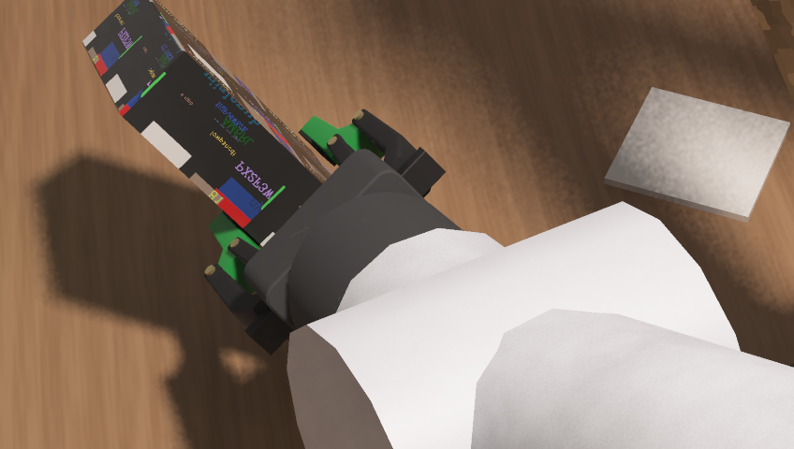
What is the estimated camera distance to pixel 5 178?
1075 millimetres

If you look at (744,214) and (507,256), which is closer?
(507,256)

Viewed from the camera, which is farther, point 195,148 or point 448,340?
point 195,148

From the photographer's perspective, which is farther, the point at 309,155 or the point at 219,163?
the point at 309,155

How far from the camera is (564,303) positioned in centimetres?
66.3

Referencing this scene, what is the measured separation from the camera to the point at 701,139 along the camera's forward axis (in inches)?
42.40

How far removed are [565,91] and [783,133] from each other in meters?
0.114

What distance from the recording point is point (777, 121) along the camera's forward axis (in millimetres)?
1085

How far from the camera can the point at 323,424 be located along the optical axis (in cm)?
69.6

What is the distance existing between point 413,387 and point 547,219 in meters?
0.413

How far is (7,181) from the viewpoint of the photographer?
1073 mm

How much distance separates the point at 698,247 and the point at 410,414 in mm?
418

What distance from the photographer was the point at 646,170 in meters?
1.062

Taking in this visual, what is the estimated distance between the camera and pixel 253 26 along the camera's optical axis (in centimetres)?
115.4

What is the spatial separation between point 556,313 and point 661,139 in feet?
1.431

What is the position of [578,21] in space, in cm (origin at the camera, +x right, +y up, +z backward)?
(9.7, 10.8, -115.1)

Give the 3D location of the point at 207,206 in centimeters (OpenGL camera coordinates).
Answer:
(-9.3, 0.9, -105.7)

